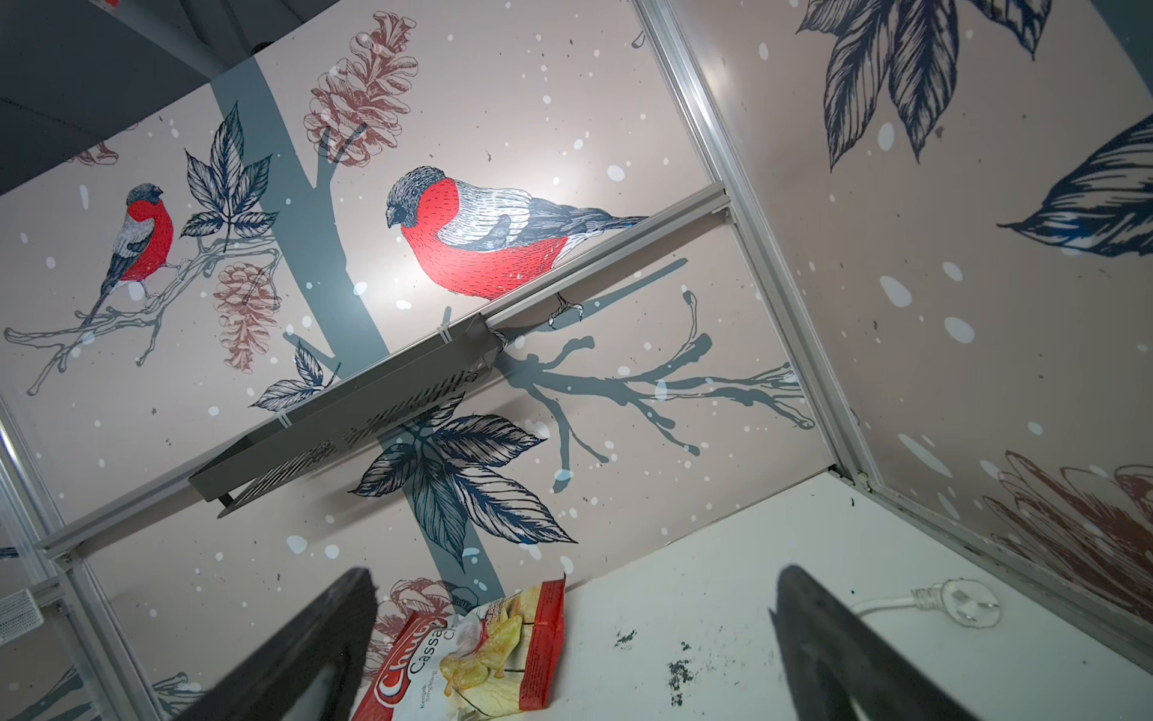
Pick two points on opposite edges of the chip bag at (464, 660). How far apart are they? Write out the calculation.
Physical size ≈ 25.4 cm
Edge pixels: (374, 678), (563, 641)
Size in the image = √((563 - 374)² + (678 - 641)²) = 193 px
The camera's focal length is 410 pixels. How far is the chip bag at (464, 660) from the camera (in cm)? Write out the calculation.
Distance from the camera = focal length · physical size / size in the image = 410 · 25.4 / 193 = 54.0 cm
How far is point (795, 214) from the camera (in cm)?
48.1
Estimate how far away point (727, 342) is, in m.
0.626
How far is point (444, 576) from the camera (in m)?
0.669
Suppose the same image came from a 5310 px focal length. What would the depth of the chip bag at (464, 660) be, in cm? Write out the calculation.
Distance from the camera = focal length · physical size / size in the image = 5310 · 25.4 / 193 = 698.8 cm
